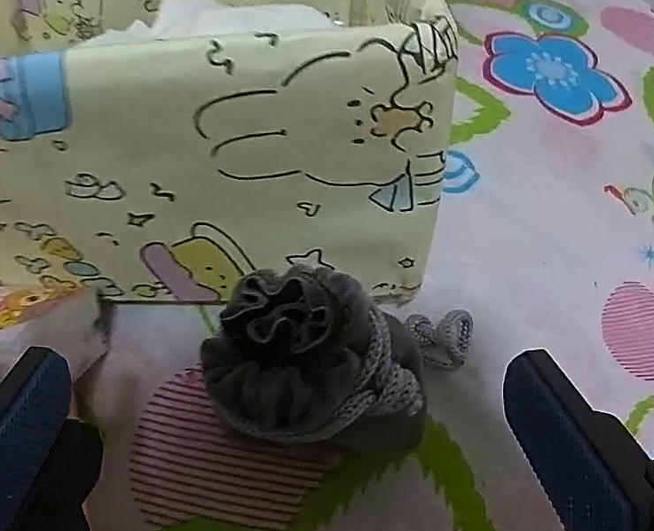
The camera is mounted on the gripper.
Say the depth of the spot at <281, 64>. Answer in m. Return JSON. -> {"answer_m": 0.100}
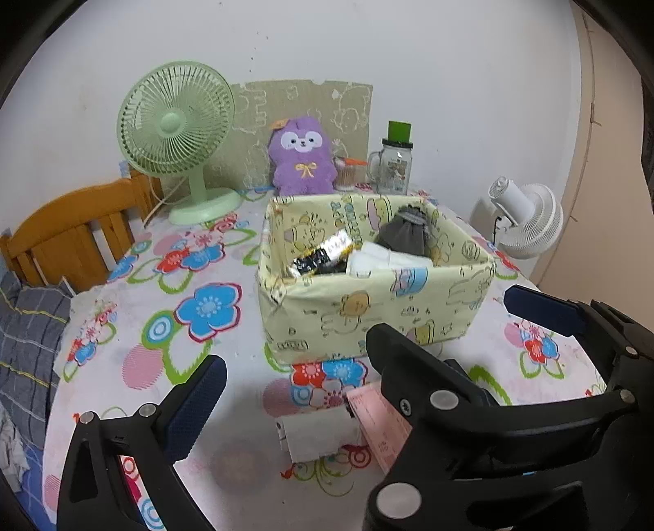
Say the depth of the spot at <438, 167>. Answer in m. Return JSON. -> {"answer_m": 0.663}
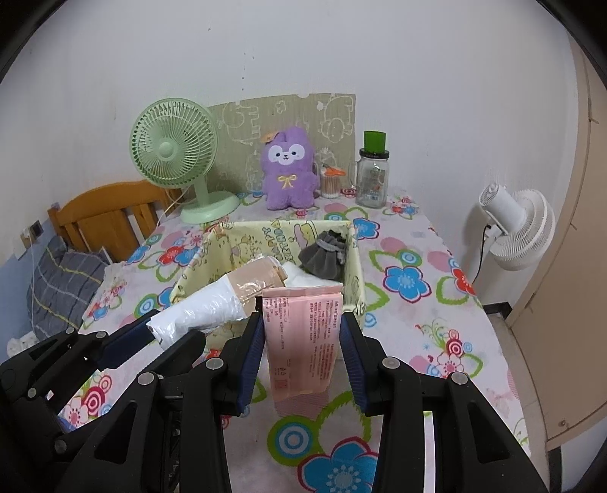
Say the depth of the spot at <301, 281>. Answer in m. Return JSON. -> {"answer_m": 0.273}
